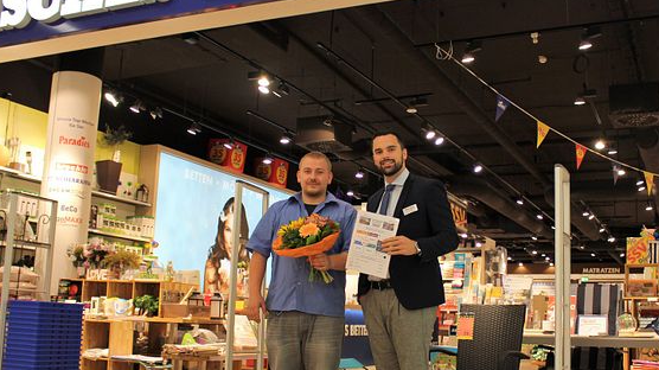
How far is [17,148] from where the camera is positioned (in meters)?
9.82

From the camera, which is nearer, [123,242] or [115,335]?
[115,335]

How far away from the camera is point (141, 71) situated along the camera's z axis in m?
10.3

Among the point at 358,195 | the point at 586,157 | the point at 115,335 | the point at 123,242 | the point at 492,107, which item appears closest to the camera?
the point at 115,335

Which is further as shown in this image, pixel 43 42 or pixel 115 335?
pixel 115 335

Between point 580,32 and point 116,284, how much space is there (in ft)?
20.2

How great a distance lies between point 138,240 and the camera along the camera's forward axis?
11.4 meters

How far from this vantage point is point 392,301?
11.5 ft

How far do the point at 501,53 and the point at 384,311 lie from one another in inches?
304

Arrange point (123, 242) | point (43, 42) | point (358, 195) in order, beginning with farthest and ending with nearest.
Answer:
point (358, 195) > point (123, 242) > point (43, 42)

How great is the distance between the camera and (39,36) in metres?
5.22

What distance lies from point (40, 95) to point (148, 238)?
7.99 ft

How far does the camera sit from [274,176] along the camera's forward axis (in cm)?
1523

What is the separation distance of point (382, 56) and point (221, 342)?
187 inches

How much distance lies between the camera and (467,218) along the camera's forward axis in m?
23.1

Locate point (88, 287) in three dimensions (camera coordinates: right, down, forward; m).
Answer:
(-2.50, 1.06, 8.43)

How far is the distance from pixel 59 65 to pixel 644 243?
7.02m

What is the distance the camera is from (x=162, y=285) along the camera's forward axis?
7.87 metres

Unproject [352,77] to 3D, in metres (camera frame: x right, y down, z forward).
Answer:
(0.34, -1.58, 11.72)

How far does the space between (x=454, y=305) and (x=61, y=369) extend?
6414 millimetres

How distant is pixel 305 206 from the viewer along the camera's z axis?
12.7ft

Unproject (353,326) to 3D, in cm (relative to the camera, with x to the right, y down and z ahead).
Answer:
(25, 142, 801)

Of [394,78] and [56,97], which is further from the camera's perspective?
[394,78]
